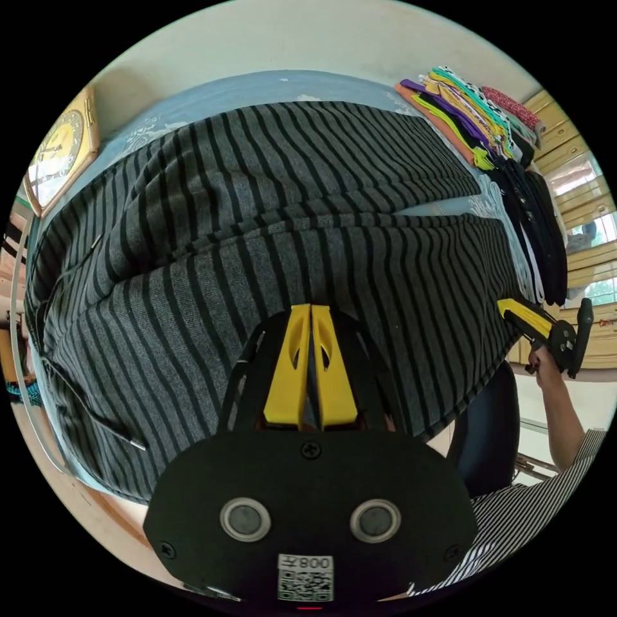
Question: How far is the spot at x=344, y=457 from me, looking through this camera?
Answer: About 1.8 inches.

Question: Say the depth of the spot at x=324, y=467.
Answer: About 1.7 inches.

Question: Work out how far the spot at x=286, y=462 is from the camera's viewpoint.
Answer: About 1.7 inches.

